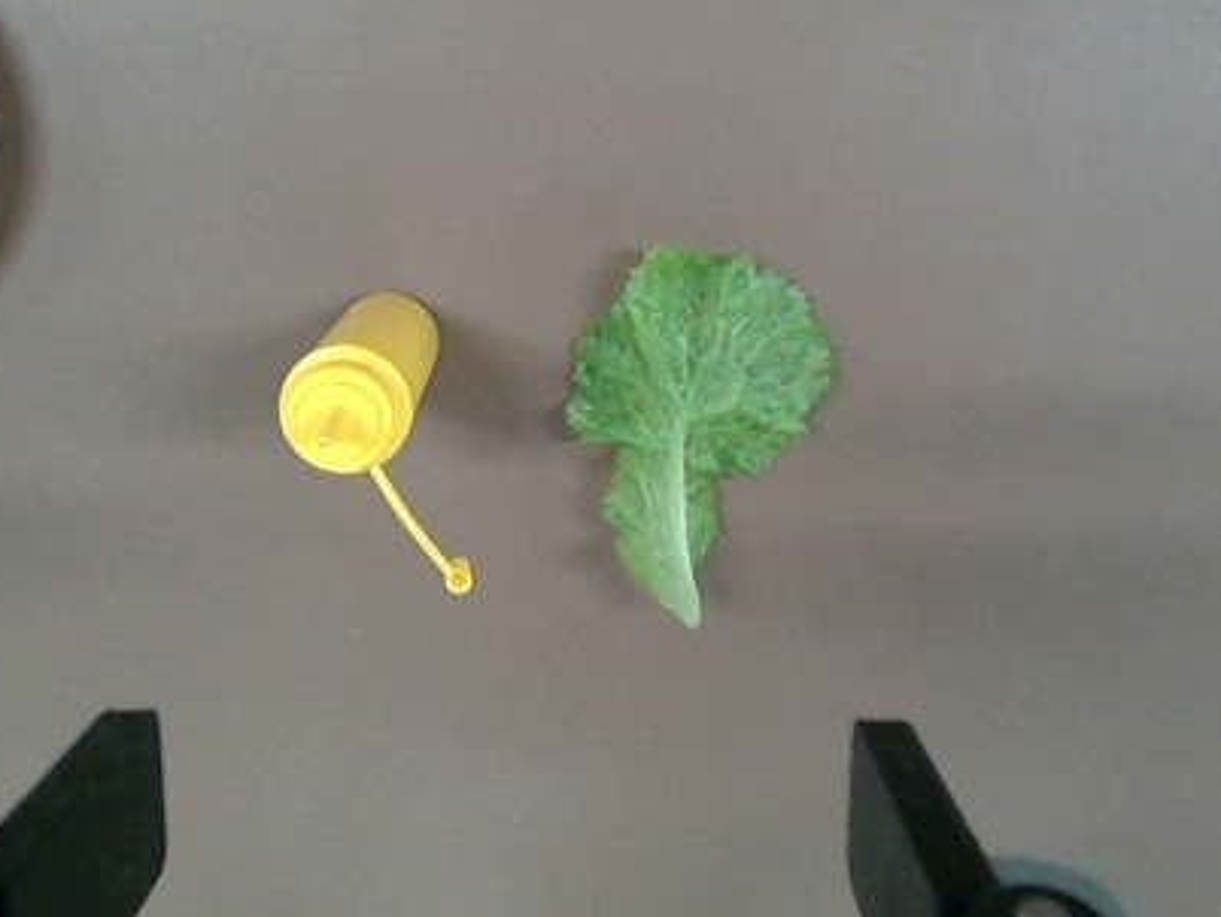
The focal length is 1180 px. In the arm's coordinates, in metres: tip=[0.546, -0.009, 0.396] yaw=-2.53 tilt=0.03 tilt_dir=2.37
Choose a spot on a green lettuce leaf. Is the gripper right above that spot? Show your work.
Green lettuce leaf: pixel (703, 371)
Going straight down, the gripper lands at: (558, 322)
Offset right in the picture ≈ 0.067 m
Offset up in the picture ≈ -0.021 m
Picture right, in the arm's axes = (cos(yaw), sin(yaw)) = (cos(-2.53), sin(-2.53)) = (-0.819, -0.574)
Picture up, in the arm's axes = (-sin(yaw), cos(yaw)) = (0.574, -0.819)
Move = offset right × picture right + offset up × picture up = 0.067 × (-0.819, -0.574) + (-0.021) × (0.574, -0.819) = (-0.067, -0.021) m
New position = tip + move = (0.546, -0.009) + (-0.067, -0.021) = (0.479, -0.030) m
Length of the move = √((-0.067)² + (-0.021)²) = 0.070 m
Lined up (within 0.02 m)? 0.070 ≥ 0.02, so no
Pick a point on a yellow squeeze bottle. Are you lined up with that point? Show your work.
Yellow squeeze bottle: pixel (353, 390)
Going straight down, the gripper lands at: (558, 322)
Offset right in the picture ≈ -0.069 m
Offset up in the picture ≈ -0.001 m
Picture right, in the arm's axes = (cos(yaw), sin(yaw)) = (cos(-2.53), sin(-2.53)) = (-0.819, -0.574)
Picture up, in the arm's axes = (-sin(yaw), cos(yaw)) = (0.574, -0.819)
Move = offset right × picture right + offset up × picture up = -0.069 × (-0.819, -0.574) + (-0.001) × (0.574, -0.819) = (0.056, 0.040) m
New position = tip + move = (0.546, -0.009) + (0.056, 0.040) = (0.602, 0.031) m
Length of the move = √(0.056² + 0.040²) = 0.069 m
Lined up (within 0.02 m)? 0.069 ≥ 0.02, so no
